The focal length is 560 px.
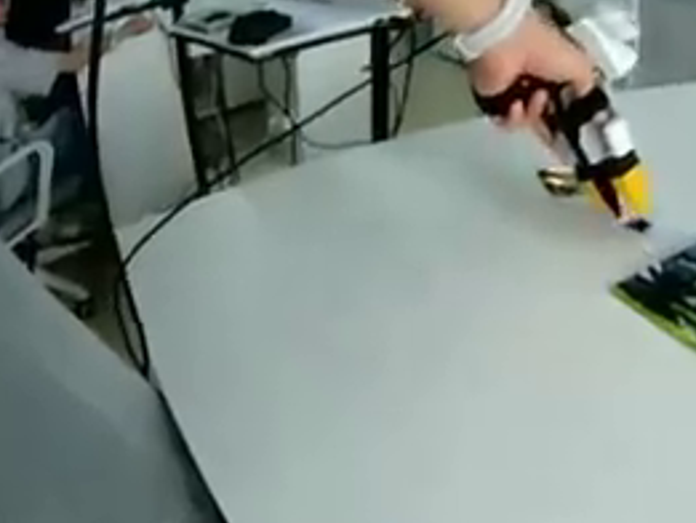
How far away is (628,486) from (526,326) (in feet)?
0.477

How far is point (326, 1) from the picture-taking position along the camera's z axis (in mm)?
850

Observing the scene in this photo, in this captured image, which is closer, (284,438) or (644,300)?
(284,438)

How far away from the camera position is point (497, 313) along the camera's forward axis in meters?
0.396

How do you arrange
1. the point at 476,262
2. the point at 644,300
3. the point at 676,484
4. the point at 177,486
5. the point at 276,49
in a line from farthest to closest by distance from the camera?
1. the point at 276,49
2. the point at 476,262
3. the point at 644,300
4. the point at 177,486
5. the point at 676,484

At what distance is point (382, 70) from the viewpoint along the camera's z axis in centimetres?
97.2

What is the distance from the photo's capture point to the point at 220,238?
52.5 centimetres

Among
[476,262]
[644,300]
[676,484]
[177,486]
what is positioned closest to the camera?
[676,484]

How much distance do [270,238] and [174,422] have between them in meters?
0.207

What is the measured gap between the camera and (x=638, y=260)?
17.24 inches

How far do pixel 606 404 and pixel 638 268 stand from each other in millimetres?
168

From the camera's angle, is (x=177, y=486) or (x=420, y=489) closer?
(x=420, y=489)

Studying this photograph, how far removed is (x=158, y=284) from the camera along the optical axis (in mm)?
473

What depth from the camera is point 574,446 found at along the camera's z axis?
0.290 meters

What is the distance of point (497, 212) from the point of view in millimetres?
521

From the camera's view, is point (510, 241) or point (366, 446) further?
point (510, 241)

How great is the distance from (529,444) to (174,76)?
172.3cm

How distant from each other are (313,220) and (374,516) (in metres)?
0.318

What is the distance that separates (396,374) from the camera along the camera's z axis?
0.357 metres

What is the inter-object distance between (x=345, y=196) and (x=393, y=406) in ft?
0.935

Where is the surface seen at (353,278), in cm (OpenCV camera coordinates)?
(0.4, 1.4, 45.0)

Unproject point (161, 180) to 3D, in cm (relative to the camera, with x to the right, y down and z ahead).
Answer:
(-66.6, -28.2, 189.2)

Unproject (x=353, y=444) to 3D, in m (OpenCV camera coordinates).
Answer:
(0.000, 0.104, 0.315)
